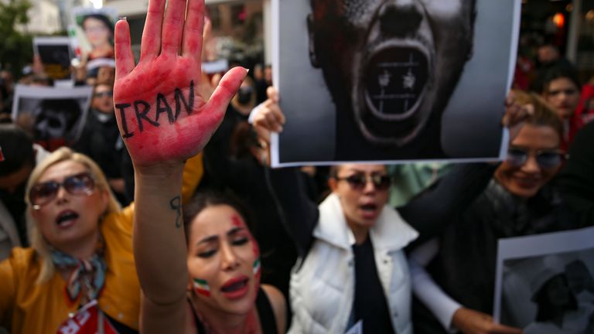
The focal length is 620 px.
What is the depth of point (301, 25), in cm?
120.2
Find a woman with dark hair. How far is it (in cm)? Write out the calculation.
Pixel: (564, 99)
Edges: (558, 66), (570, 143)
Size in the image = sqrt((570 - 558)^2 + (143 - 66)^2) = 78 px
True size: about 28.5 cm
Depth = focal length * true size / size in the image = 620 * 28.5 / 78 = 226.5 cm
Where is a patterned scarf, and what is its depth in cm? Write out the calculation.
Pixel: (83, 274)
Edges: (56, 250), (100, 292)
Size in the image = sqrt((100 - 56)^2 + (292 - 250)^2) = 61 px
True size: about 12.1 cm
Depth = focal length * true size / size in the image = 620 * 12.1 / 61 = 123.0 cm
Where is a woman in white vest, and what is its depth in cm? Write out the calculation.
Pixel: (362, 236)
Edges: (290, 331), (510, 97)
Size in the image = sqrt((510 - 290)^2 + (331 - 97)^2) = 321 px
True size: about 72.0 cm
Depth = focal length * true size / size in the image = 620 * 72.0 / 321 = 139.1 cm
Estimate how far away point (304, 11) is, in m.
1.20
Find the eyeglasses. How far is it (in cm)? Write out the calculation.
Pixel: (53, 187)
Edges: (29, 197), (93, 180)
Size in the image = sqrt((93 - 29)^2 + (197 - 180)^2) = 66 px
True size: about 13.7 cm
Depth = focal length * true size / size in the image = 620 * 13.7 / 66 = 128.7 cm
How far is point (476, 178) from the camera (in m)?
1.42
